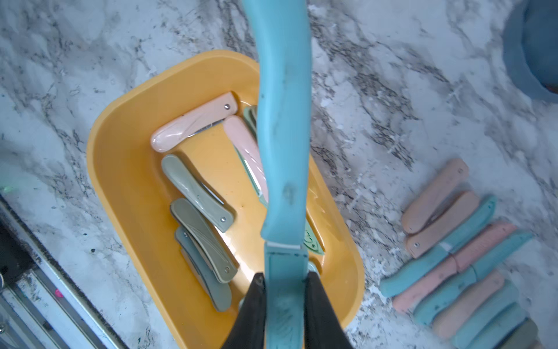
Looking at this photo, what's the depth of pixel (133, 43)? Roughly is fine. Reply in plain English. About 8 in.
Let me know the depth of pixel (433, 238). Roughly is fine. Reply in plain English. That's 9 in.
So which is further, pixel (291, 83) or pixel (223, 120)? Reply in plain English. Pixel (223, 120) lies farther out.
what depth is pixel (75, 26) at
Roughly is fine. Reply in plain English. Its depth is about 8 in.
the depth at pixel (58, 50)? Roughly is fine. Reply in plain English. Approximately 8 in.
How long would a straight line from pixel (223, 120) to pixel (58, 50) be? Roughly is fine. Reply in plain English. I'd say 8 in.
